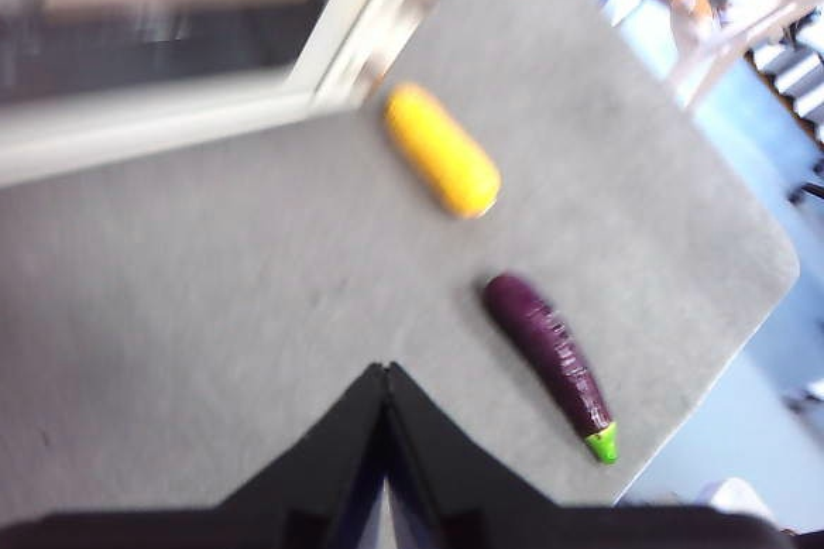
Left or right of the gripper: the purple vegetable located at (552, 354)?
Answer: right
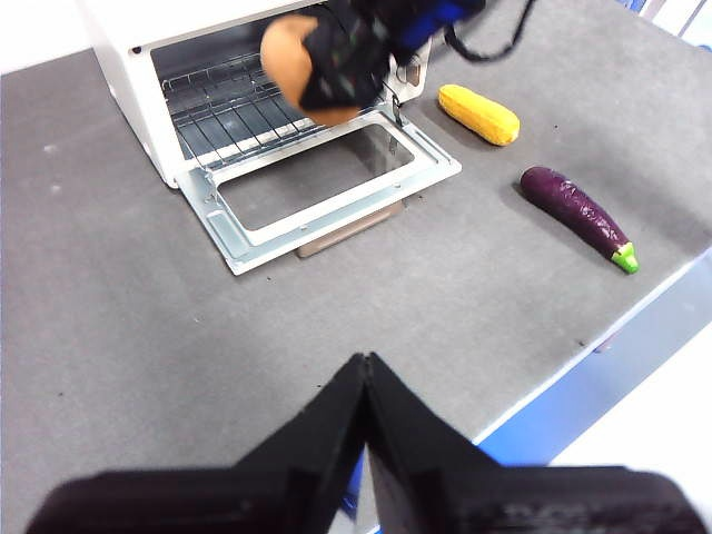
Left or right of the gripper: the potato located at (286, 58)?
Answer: left
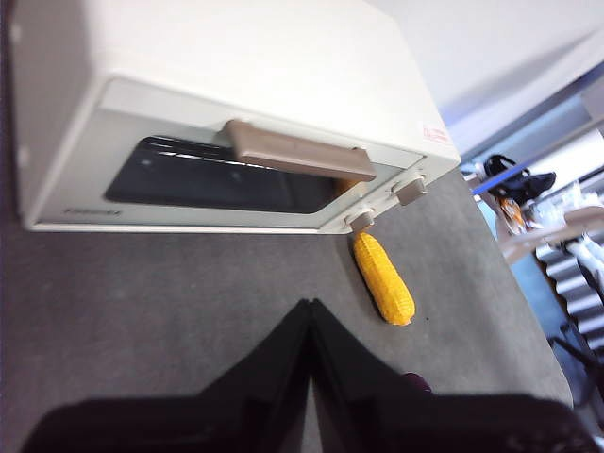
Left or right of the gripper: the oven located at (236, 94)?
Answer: left
